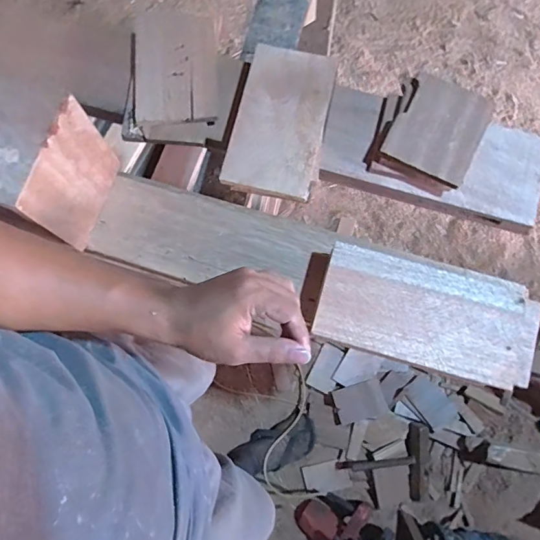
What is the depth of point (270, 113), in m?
0.55
